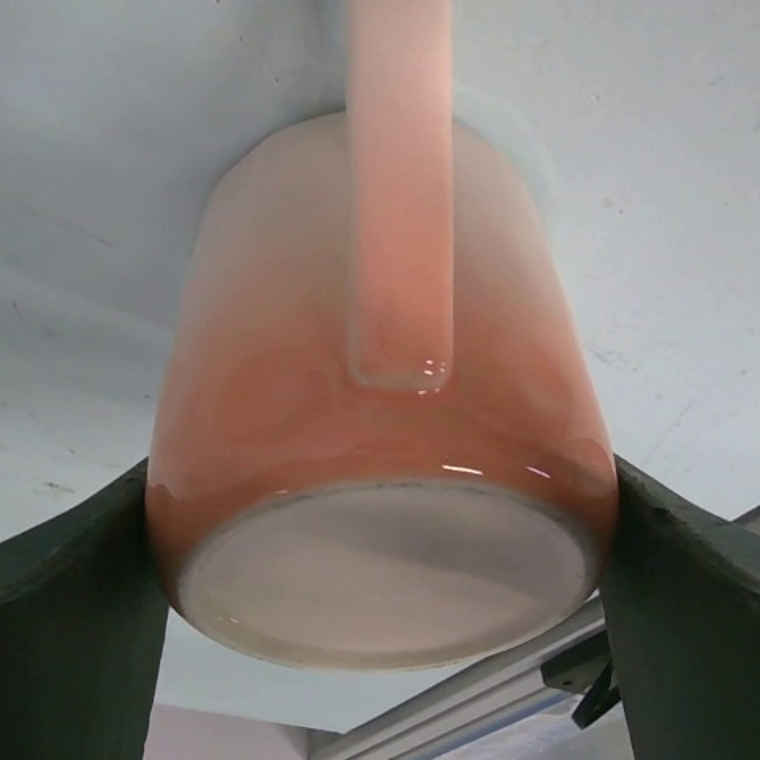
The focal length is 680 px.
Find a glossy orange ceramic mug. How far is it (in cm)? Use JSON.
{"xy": [380, 497], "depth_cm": 9.4}
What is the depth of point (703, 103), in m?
0.153
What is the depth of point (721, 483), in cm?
26.8
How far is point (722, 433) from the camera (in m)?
0.243
